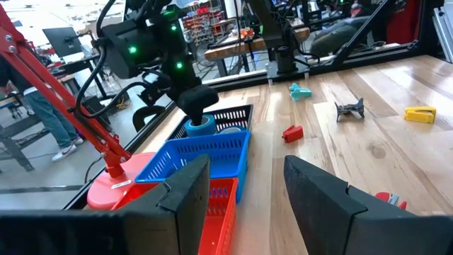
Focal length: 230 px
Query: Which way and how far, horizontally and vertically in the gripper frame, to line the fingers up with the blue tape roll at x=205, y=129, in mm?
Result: Left 54 mm / down 92 mm.
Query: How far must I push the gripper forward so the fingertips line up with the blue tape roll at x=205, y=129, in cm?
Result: Roughly 30.9 cm.
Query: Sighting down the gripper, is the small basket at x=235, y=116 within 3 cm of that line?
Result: No.
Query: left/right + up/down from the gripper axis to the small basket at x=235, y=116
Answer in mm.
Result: Right 3 mm / down 83 mm.
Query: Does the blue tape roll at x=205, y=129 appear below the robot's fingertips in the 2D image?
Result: No.
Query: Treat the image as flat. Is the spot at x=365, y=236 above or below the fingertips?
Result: Below.
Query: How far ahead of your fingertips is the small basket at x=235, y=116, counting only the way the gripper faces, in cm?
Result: Roughly 36.7 cm.
